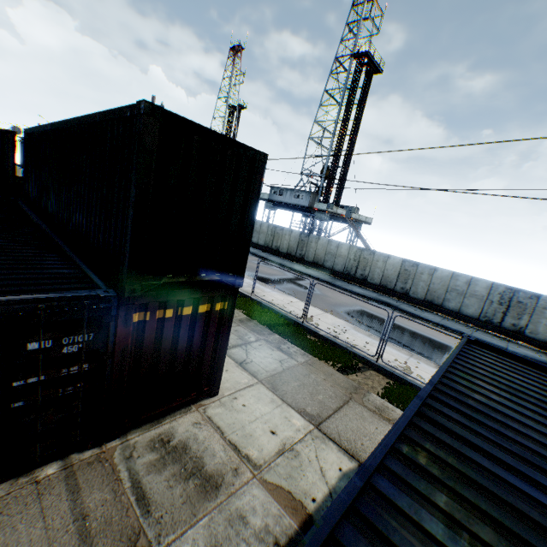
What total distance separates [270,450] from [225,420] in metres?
1.24

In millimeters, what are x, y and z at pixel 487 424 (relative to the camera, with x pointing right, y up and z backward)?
(2671, -1881, -3409)

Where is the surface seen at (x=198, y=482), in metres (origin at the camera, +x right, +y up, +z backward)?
(-1.34, -3.71, -4.86)

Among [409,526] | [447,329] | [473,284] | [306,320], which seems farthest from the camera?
[473,284]

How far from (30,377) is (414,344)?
15.1 m

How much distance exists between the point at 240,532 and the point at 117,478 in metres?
2.22

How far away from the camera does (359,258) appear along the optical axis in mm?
25301

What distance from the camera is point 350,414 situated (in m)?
7.50

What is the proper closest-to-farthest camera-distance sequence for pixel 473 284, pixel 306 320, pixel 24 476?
1. pixel 24 476
2. pixel 306 320
3. pixel 473 284

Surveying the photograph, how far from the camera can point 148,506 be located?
4336 mm

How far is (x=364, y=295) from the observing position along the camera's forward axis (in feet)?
72.2

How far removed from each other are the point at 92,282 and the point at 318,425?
603 cm

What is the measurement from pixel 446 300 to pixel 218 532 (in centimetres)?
2177

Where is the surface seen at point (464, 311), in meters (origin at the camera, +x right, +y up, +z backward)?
(13.99, -2.77, -20.03)

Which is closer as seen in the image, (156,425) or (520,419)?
(520,419)

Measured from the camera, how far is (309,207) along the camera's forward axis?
3357 centimetres

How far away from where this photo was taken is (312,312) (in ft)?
49.8

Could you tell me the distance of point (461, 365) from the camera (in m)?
5.05

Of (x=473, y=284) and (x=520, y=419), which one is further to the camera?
(x=473, y=284)

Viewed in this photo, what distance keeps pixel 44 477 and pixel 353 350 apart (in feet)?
32.9

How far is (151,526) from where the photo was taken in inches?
161

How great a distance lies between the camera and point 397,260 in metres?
23.1
